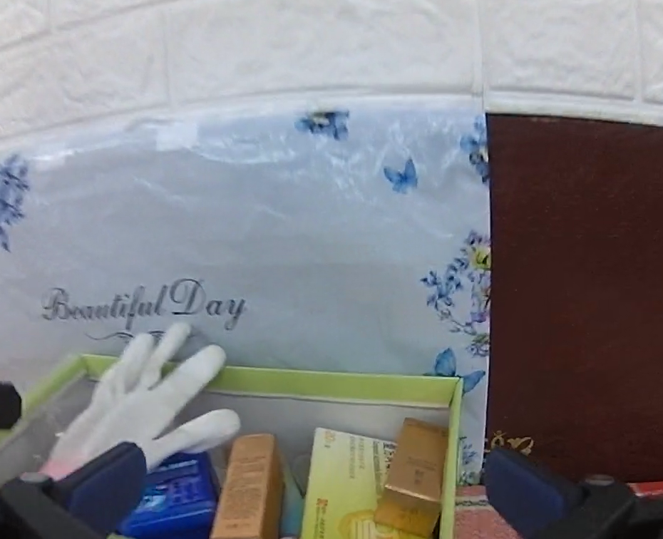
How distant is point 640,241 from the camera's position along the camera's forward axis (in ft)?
0.911

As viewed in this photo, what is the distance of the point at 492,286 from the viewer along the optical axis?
0.996 ft

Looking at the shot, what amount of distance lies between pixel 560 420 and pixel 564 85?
0.212 metres

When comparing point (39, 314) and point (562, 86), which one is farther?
point (39, 314)

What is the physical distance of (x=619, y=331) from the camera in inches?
11.55

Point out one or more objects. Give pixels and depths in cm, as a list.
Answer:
- pink cuff (141,406): 29.0 cm
- brown board (633,299): 28.6 cm
- yellow-green pack (362,512): 24.5 cm
- green open box (348,384): 31.8 cm
- blue pack (170,498): 24.1 cm

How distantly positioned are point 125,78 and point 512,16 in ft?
0.841

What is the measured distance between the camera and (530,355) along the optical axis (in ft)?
1.017

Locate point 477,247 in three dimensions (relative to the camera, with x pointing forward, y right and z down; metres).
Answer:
(0.301, 0.085, -0.013)

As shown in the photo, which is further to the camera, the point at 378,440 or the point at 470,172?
the point at 378,440

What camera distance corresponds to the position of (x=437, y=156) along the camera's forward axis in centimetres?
29.0

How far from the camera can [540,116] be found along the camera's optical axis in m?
0.276

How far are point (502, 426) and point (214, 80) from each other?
0.294 meters

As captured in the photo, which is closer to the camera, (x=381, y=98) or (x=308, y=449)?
(x=381, y=98)

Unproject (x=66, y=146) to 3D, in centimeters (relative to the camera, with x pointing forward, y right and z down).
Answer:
(33.8, -18.7, -9.1)

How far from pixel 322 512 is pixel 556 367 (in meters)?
0.171

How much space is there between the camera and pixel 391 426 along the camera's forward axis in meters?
0.319

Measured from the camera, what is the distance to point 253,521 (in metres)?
0.221
